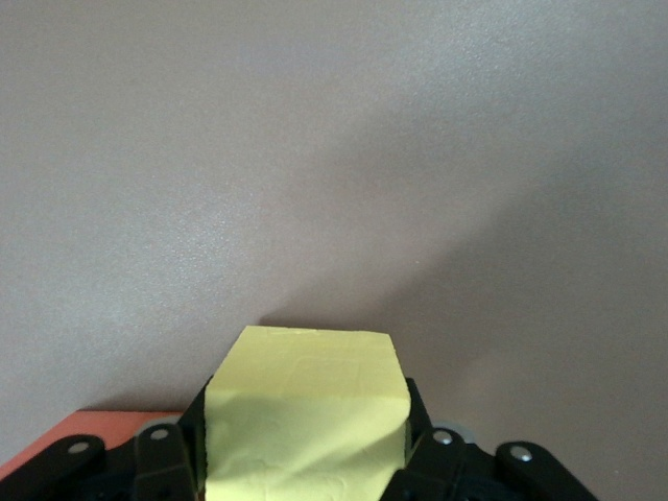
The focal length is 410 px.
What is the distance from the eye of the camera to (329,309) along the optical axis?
0.186 m

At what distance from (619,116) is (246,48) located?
163 mm

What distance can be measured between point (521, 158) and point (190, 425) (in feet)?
0.543

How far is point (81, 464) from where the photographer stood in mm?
101

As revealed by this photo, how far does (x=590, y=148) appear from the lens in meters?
0.175

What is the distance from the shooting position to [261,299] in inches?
7.31

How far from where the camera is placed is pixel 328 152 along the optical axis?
0.177 m

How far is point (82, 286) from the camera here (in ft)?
0.611

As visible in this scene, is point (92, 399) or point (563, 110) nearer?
point (563, 110)

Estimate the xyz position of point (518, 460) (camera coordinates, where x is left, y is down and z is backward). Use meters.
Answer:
(-0.046, 0.052, -0.101)

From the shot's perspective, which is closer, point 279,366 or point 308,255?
point 279,366

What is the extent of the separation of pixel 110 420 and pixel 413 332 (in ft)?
0.473

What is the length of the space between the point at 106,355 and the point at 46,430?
5.0 centimetres

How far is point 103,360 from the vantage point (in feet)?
0.626

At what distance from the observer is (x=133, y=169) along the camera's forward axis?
0.179m

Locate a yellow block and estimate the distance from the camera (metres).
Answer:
(305, 416), 0.125 metres

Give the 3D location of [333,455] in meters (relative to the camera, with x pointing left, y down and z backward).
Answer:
(0.001, 0.063, -0.126)

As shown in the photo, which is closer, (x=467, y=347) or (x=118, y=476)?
(x=118, y=476)
